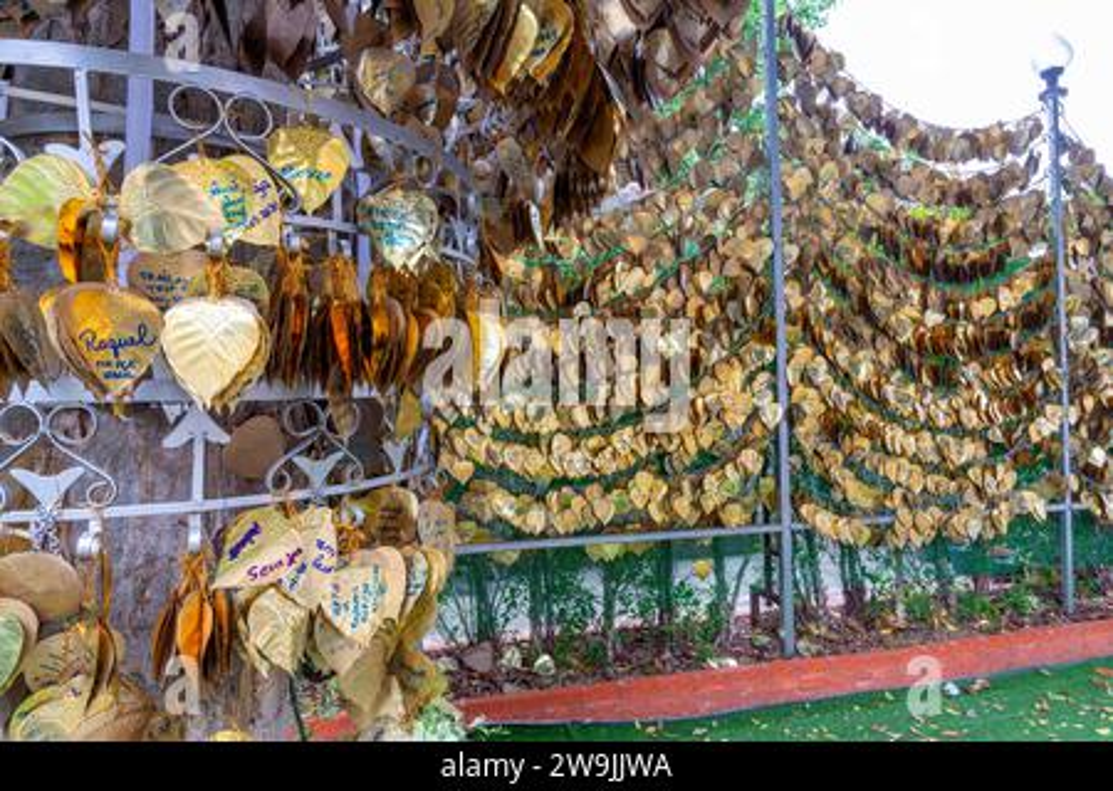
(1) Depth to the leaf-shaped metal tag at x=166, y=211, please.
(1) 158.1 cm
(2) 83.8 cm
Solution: (2)
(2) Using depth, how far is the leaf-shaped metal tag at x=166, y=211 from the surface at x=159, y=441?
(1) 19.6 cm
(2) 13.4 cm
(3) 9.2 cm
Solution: (1)
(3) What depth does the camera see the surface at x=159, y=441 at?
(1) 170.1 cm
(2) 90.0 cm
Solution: (2)
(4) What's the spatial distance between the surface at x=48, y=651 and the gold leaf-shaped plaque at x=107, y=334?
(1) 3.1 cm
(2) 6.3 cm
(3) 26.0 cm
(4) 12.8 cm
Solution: (3)
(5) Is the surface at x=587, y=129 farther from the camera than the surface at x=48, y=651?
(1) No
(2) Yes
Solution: (2)
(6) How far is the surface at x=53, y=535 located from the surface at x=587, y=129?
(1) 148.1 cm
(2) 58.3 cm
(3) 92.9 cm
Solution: (2)
